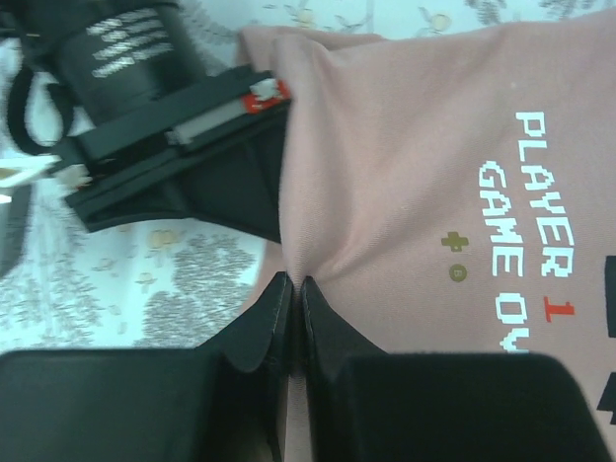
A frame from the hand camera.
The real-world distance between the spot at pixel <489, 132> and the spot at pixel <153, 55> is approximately 6.0 in.
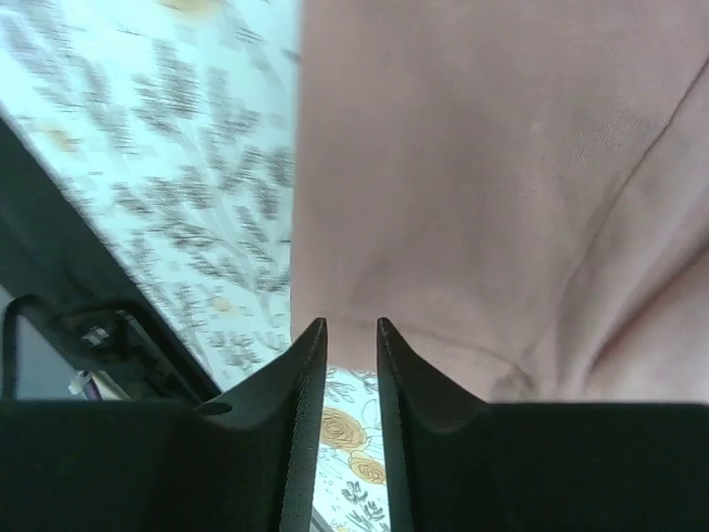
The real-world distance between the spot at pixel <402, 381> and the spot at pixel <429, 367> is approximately 0.4 in.
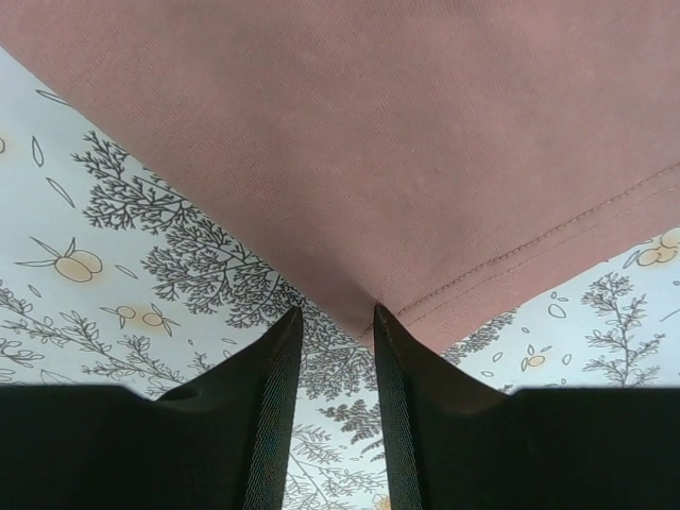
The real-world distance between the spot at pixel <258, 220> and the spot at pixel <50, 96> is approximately 2.3 in.
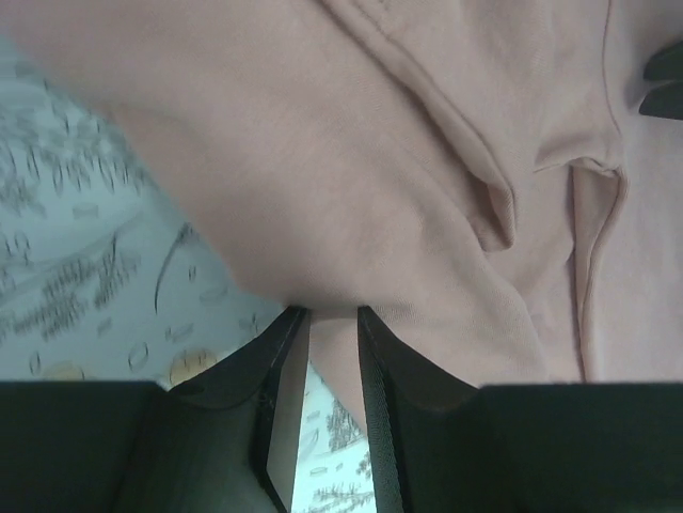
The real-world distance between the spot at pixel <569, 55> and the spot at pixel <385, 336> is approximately 5.2 in.
